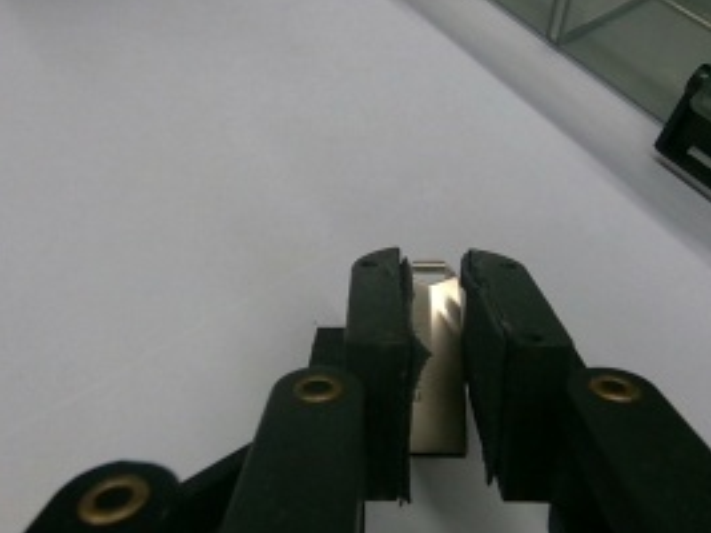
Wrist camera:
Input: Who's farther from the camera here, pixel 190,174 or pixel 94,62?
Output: Pixel 94,62
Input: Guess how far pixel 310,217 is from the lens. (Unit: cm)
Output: Around 13.9 cm
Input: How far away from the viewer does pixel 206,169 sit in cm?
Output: Around 15.0 cm
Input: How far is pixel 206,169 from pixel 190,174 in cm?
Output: Around 0.4 cm
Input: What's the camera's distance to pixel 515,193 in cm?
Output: Around 13.9 cm
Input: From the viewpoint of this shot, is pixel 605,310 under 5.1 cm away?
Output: No
